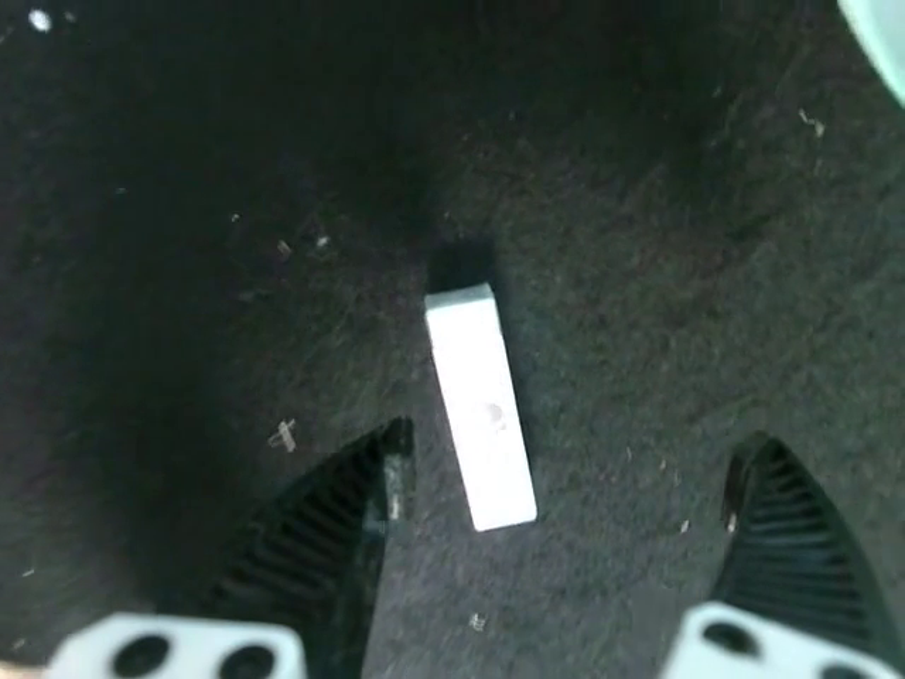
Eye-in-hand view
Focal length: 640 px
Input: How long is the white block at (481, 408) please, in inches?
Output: 2.6 in
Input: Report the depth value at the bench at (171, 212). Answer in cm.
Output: 15.8 cm
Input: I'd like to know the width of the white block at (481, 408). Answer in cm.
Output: 1.8 cm
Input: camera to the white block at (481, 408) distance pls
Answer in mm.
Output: 165 mm
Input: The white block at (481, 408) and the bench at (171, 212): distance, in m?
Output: 0.091 m
